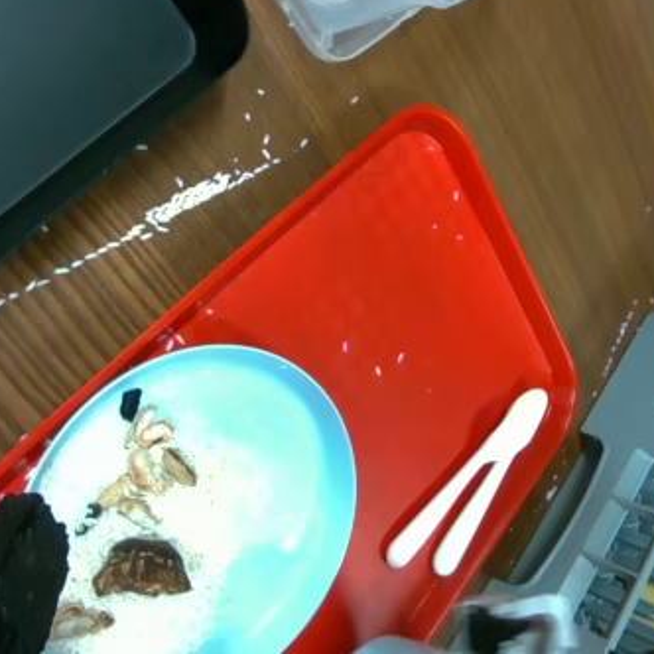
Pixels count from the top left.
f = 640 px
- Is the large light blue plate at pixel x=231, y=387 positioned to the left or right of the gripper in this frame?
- left
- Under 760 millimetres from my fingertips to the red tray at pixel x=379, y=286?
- yes
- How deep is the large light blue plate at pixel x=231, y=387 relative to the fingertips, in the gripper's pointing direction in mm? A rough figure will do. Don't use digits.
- two hundred thirteen millimetres
